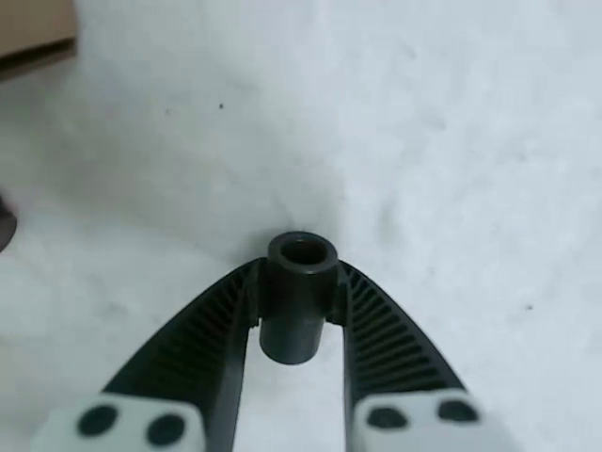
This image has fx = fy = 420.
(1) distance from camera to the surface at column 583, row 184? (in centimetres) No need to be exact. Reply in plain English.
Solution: In camera coordinates, the surface at column 583, row 184 has a depth of 11 cm.
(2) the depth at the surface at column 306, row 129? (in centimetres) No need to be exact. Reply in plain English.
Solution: In this image, the depth of the surface at column 306, row 129 is roughly 11 cm.
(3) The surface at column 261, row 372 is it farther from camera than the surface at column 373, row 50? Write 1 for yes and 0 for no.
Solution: 1
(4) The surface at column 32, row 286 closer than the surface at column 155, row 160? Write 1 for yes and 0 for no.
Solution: 0
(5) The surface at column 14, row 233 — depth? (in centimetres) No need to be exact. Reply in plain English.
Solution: Looking through the camera, the surface at column 14, row 233 is about 13 cm away.
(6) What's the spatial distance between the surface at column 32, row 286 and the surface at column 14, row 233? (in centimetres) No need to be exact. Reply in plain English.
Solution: The Euclidean distance from the surface at column 32, row 286 to the surface at column 14, row 233 measures 2 cm.
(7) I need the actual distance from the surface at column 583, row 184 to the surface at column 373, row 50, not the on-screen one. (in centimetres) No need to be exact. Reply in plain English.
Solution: A straight line from the surface at column 583, row 184 to the surface at column 373, row 50 would be 6 cm long.
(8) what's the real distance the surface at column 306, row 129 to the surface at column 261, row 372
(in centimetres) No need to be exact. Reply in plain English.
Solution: The surface at column 306, row 129 and the surface at column 261, row 372 sit about 10 cm from each other.
